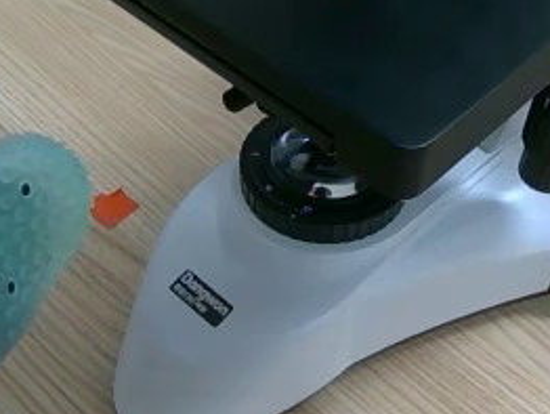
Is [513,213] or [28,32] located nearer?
[513,213]

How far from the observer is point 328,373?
32.0 cm

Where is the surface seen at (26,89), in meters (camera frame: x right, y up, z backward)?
(-0.128, 0.062, -0.462)

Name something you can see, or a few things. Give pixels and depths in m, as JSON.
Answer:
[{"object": "microscope", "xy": [376, 143], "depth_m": 0.180}]

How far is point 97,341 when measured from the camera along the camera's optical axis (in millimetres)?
362

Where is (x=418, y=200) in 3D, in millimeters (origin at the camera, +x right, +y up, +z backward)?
(57, 2, -319)

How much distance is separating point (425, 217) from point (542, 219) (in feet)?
0.190

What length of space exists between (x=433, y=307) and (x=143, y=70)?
0.228m

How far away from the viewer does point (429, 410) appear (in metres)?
0.341

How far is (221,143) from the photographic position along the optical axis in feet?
1.438

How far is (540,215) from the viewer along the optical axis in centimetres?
33.5

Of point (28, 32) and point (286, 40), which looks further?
point (28, 32)

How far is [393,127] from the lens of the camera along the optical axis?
0.588 feet

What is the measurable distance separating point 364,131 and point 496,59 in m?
0.041

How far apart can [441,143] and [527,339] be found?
21.3 centimetres

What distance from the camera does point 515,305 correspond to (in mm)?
375

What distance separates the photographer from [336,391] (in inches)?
13.68

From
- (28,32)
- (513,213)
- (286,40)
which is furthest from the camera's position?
(28,32)
